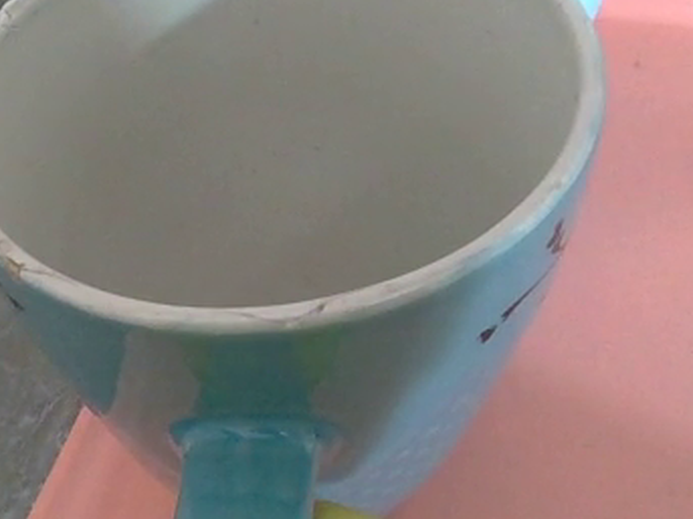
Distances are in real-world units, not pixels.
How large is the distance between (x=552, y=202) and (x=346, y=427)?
33 millimetres

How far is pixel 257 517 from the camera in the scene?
0.245 ft

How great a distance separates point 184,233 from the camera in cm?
14.9

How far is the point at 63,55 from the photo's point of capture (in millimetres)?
116

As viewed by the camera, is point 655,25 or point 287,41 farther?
point 655,25

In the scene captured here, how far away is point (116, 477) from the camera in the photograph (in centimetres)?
17.6

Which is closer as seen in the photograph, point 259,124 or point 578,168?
point 578,168

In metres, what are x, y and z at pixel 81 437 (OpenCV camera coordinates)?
(-0.060, 0.040, 0.174)

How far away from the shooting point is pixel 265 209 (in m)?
0.15

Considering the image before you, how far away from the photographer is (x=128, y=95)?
0.425 feet

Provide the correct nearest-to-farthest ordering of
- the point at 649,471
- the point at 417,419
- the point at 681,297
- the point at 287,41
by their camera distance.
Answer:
the point at 417,419 < the point at 287,41 < the point at 649,471 < the point at 681,297

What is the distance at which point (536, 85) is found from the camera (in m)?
0.11

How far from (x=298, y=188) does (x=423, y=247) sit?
0.03 meters

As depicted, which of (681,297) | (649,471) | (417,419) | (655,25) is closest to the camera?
(417,419)

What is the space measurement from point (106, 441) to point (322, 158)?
8.4cm

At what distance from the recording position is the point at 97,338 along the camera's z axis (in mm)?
79

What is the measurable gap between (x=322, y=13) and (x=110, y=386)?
2.96 inches

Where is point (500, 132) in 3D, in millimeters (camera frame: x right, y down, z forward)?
(22, -19, 122)

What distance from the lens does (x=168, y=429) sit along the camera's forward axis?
87mm

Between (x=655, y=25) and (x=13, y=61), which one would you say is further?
(x=655, y=25)

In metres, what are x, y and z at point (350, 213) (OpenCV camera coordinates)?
(0.000, -0.009, 0.151)

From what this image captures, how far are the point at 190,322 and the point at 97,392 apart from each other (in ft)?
0.08

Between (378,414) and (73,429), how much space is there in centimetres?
11.3
